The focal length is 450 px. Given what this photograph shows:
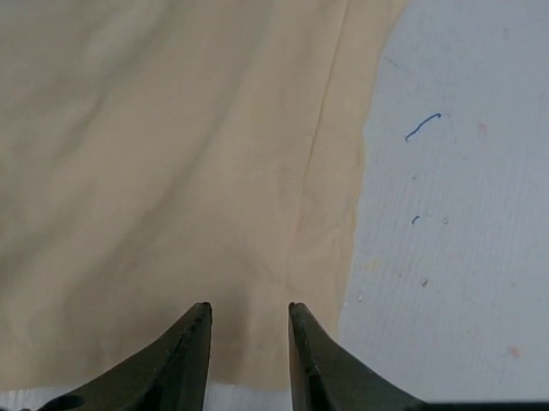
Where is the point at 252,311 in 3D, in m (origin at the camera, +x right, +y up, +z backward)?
(-0.009, -0.044, -0.184)

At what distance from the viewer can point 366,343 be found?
0.664ft

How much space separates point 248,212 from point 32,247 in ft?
0.266

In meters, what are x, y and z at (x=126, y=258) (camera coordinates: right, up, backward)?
(-0.056, -0.020, -0.168)

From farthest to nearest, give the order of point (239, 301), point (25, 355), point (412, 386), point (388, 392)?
point (412, 386), point (239, 301), point (25, 355), point (388, 392)

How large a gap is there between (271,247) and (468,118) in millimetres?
121

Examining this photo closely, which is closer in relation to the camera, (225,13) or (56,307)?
(56,307)

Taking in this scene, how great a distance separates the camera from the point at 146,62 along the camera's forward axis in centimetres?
17.4

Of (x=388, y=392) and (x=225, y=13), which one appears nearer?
(x=388, y=392)

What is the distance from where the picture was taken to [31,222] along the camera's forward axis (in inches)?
6.23

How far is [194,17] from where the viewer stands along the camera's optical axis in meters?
0.181

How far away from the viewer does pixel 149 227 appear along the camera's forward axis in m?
0.172

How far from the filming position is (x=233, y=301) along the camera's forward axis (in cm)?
18.2

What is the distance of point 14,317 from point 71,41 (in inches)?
3.97

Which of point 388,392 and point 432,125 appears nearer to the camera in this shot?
point 388,392

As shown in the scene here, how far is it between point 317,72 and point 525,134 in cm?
12.2

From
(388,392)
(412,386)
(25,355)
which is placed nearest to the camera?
(388,392)

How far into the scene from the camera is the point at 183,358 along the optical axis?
95 mm

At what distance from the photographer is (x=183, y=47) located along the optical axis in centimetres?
17.8

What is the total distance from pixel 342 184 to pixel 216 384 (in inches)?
3.97

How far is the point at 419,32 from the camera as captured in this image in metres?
0.216

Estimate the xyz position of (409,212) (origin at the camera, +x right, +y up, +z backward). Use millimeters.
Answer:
(64, -4, -212)
